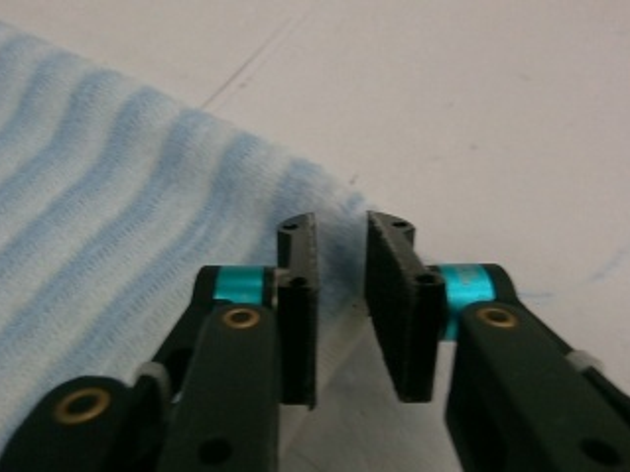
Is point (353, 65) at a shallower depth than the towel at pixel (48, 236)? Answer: No.
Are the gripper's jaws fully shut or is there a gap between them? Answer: The jaws are slightly open, with a gap between them.
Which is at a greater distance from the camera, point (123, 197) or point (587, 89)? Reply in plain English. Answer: The more distant is point (587, 89).
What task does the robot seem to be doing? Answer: It seems to be about to grasp a striped cloth near its corner.
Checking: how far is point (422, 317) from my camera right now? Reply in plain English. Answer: The camera is 7.1 cm from point (422, 317).
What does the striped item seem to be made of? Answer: It seems to be made of soft, fuzzy fabric.
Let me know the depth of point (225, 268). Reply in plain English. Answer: The depth is 7.9 cm.
